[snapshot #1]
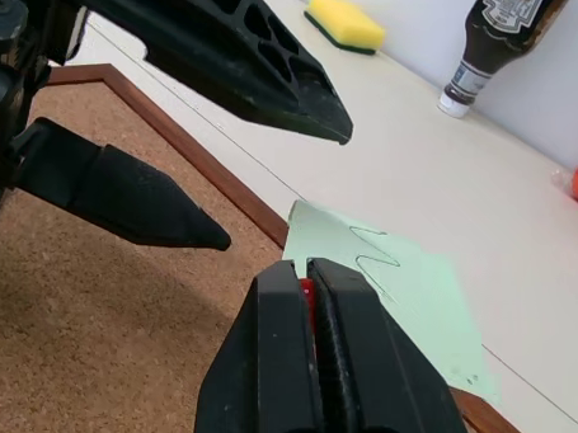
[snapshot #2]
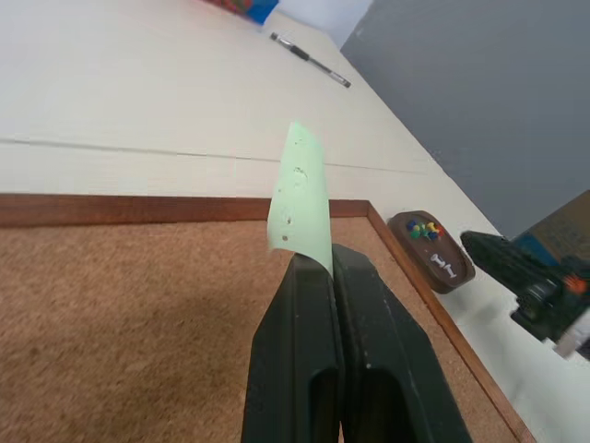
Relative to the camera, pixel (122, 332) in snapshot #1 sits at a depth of 0.190 m.
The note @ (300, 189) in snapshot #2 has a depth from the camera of 0.103 m.
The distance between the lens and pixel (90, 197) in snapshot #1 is 0.162 m.
